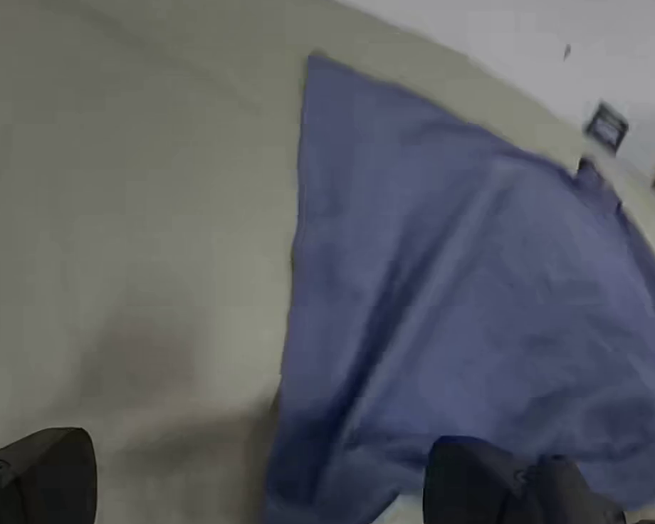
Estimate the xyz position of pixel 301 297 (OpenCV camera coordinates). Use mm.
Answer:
(-14, 20, 224)

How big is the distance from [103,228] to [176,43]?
27.5cm

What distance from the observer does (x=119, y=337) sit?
16.9 centimetres

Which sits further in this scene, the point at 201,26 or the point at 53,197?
the point at 201,26

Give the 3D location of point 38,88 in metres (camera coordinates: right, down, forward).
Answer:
(-0.227, -0.143, 0.247)

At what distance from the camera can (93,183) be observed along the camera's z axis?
21.5 centimetres

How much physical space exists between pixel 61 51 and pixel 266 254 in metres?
0.29

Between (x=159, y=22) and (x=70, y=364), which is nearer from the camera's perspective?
(x=70, y=364)

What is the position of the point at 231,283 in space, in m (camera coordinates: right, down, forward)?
(-0.051, 0.011, 0.213)

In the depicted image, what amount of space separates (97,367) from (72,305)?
35 mm

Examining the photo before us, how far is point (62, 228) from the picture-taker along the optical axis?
7.40 inches

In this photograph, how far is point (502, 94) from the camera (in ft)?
2.62

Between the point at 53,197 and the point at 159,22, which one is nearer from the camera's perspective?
the point at 53,197

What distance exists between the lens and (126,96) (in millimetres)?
278

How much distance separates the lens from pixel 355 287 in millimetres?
238

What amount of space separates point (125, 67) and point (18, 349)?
0.27 meters

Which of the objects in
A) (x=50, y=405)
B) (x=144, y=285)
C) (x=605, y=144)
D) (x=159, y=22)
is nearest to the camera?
(x=50, y=405)

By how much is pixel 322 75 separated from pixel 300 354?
1.062ft

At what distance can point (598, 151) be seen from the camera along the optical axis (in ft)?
3.12

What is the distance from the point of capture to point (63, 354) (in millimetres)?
152

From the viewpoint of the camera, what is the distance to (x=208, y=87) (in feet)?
1.07

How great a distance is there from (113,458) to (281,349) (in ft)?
0.32

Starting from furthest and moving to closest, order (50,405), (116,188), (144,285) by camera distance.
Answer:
(116,188), (144,285), (50,405)
